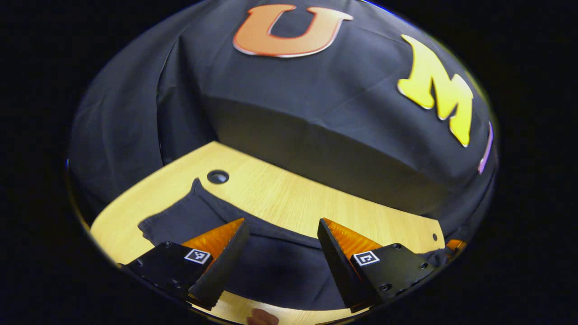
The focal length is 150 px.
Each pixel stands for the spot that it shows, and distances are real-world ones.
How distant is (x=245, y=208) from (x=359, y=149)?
309 mm

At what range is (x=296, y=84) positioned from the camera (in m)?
0.276

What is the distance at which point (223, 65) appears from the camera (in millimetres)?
273

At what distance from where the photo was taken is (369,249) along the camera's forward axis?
7.5 cm

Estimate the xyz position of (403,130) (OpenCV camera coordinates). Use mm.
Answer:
(269, -93, 251)

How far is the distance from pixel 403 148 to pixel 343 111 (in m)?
0.187

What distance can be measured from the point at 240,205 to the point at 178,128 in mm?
463

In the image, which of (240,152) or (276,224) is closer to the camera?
(276,224)

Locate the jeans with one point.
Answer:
(279,266)

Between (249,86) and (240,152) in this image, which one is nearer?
(249,86)

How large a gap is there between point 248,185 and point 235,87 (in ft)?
0.990

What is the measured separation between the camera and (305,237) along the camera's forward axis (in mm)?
268

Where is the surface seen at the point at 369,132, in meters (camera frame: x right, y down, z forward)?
(0.182, -0.084, 0.279)

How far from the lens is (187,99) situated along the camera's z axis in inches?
15.61

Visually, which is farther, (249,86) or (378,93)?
(249,86)

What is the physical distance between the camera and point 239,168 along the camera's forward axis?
0.438 meters

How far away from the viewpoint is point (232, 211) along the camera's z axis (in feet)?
0.911

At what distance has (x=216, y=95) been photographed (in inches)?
13.01
